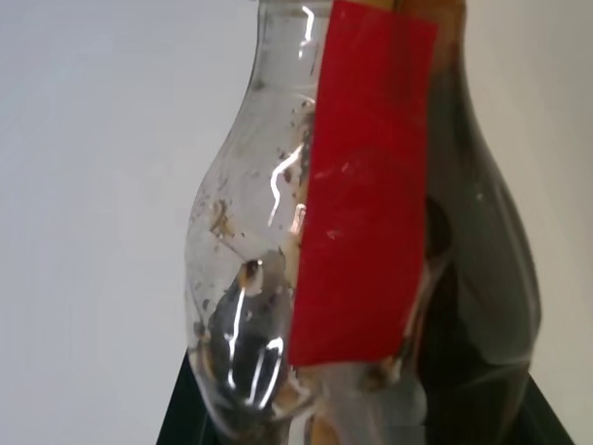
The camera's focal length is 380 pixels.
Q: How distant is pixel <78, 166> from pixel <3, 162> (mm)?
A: My estimate is 77 mm.
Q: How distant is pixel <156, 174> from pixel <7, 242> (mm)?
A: My estimate is 167 mm.
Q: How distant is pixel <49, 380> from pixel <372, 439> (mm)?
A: My estimate is 422 mm.
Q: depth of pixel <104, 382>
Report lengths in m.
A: Looks like 0.372 m.
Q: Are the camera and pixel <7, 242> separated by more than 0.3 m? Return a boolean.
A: True
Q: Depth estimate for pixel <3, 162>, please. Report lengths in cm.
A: Maybe 37.9 cm.
